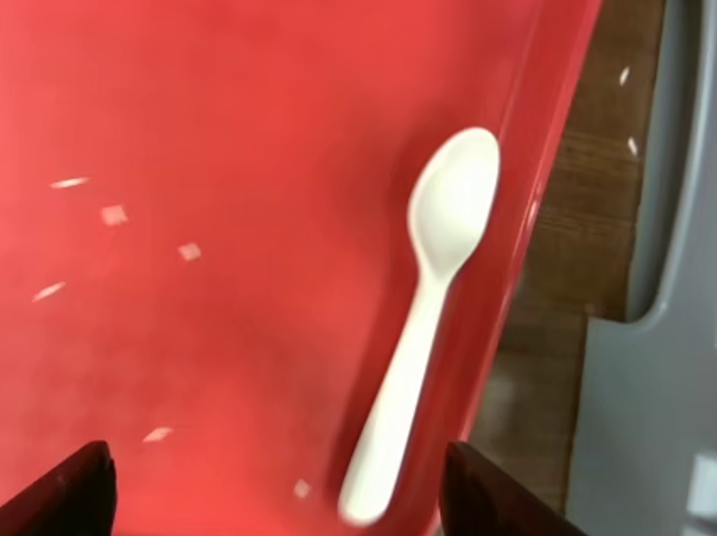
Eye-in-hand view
### Figure out the distance from the fingertips to the white spoon at 452,198. I need it in m.
About 0.140 meters.

### How far does the red tray at 245,98 sit from the gripper fingertips? I need it in m.
About 0.133 meters.

